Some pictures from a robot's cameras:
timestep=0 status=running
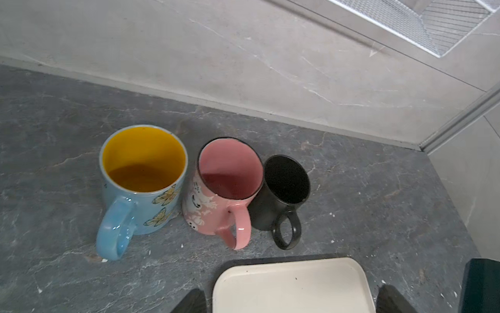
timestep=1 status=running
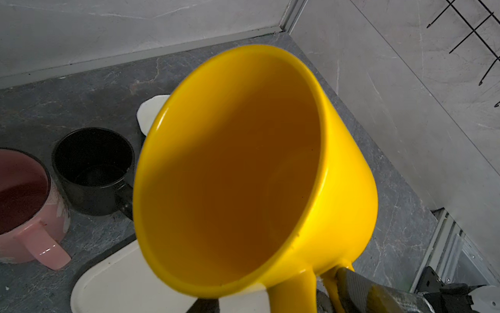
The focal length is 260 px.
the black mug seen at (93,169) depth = 41.6 cm
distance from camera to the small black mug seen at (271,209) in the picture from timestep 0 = 37.9 cm
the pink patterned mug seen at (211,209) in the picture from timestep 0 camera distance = 33.3 cm
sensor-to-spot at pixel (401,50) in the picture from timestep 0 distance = 50.7 cm
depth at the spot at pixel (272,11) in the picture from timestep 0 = 43.3 cm
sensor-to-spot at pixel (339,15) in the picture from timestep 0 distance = 44.1 cm
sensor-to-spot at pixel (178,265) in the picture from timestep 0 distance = 36.7 cm
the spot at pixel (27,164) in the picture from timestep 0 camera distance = 38.0 cm
